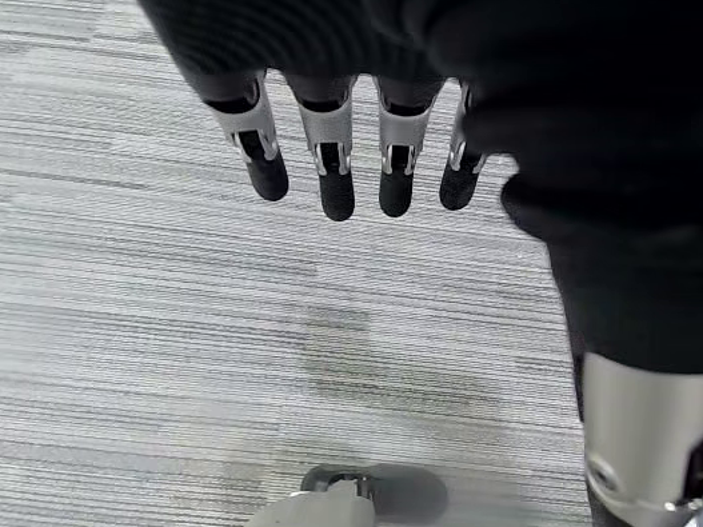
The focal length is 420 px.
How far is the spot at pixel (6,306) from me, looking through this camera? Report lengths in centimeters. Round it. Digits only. 57
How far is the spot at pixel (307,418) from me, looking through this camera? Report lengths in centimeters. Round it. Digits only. 51
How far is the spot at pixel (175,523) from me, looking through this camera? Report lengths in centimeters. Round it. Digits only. 47
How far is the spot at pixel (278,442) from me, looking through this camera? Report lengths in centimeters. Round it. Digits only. 50
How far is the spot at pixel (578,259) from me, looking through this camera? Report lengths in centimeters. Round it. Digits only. 6
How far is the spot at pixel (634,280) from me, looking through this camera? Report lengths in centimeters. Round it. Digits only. 6
